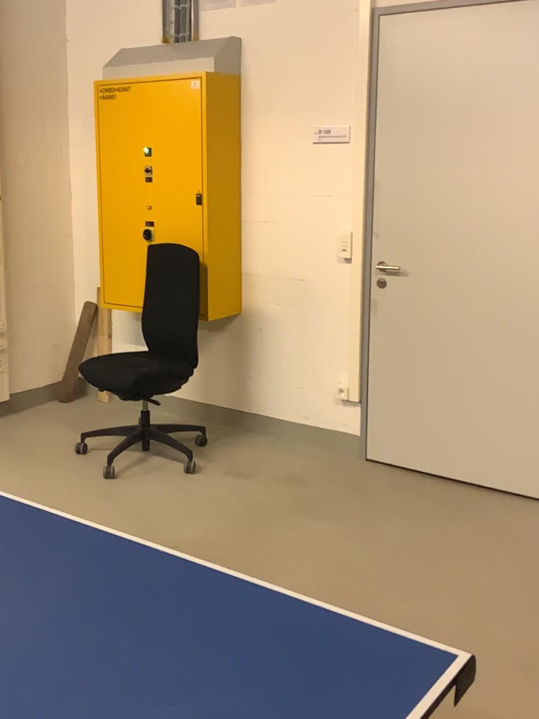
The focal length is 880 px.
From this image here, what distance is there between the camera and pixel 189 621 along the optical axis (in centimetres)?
156

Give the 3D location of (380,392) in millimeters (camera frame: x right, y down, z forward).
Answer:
(555, 163, 4507)

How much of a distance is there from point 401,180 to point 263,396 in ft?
4.79

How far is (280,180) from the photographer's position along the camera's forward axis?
462 cm

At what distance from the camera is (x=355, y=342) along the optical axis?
4.53m

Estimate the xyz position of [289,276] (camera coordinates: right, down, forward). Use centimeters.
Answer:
(10, -45, 471)

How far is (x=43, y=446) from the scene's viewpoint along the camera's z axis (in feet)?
15.3

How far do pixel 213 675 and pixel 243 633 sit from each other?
0.41ft

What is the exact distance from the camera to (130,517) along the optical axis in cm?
387

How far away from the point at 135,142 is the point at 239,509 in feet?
6.84

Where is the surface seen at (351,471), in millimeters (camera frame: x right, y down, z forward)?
(400, 547, 4437)

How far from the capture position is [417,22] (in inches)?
159

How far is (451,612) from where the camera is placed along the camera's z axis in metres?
3.12

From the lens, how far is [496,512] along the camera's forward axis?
4.00 metres

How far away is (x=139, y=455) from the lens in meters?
4.58

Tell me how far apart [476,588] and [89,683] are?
2194mm

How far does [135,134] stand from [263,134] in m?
0.72
